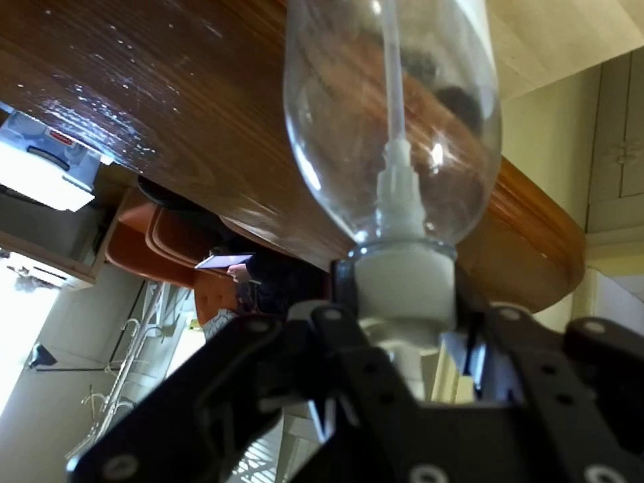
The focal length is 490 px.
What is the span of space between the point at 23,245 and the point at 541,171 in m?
3.263

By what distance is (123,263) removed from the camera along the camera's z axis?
2.697 m

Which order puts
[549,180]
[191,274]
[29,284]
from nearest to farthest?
[549,180] → [191,274] → [29,284]

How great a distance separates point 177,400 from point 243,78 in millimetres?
241

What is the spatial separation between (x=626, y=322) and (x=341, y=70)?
2.683 ft

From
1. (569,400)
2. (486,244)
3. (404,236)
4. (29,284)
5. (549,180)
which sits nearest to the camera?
(569,400)

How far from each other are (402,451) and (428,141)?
0.354 feet

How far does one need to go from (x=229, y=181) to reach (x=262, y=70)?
0.527 feet

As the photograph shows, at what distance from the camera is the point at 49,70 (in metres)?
0.340

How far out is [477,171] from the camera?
0.544 feet

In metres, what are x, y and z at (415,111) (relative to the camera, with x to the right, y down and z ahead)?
(0.029, -0.041, 0.158)

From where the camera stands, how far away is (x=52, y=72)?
1.125ft

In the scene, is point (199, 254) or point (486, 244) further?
point (199, 254)

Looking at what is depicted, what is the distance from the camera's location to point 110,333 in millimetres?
4065

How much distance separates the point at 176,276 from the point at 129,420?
285.3 centimetres

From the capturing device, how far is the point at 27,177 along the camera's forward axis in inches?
65.38

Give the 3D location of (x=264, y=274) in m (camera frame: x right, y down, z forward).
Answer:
(-0.243, 0.140, 2.063)

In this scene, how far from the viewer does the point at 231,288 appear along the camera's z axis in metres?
2.649

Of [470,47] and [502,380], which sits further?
[470,47]

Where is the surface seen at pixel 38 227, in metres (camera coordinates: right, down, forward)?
(-2.145, -0.104, 3.637)

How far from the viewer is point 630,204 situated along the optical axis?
2.463 feet

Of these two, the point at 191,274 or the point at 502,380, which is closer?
the point at 502,380

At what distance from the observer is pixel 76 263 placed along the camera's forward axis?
130.58 inches
